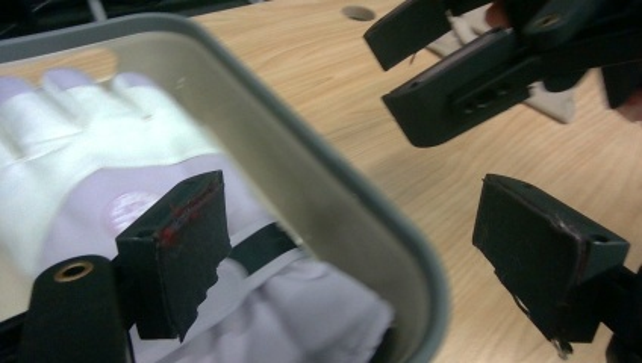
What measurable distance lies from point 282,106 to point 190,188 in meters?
0.11

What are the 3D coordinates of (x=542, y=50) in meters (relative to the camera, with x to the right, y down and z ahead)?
(0.064, -0.037, 0.093)

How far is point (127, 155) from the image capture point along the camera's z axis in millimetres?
162

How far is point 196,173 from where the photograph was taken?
16.7cm

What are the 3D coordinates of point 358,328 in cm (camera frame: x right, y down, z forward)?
(1.6, 6.0, 13.3)

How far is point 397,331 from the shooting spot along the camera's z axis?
13.8 centimetres

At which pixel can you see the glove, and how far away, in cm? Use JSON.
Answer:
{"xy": [91, 152], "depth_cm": 15.8}

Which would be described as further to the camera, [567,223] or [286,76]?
[286,76]

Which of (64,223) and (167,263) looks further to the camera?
(64,223)

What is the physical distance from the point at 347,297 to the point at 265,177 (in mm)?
108

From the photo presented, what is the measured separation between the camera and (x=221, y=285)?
0.412 ft

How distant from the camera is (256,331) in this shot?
129 mm

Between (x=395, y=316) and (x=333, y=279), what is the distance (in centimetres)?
3.2

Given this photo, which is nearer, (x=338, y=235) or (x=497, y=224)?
(x=497, y=224)

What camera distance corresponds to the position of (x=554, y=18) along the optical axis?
3.55 inches

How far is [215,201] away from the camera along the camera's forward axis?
0.09 meters

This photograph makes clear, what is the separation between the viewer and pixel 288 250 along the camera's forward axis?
0.490ft

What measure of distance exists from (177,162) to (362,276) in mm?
112
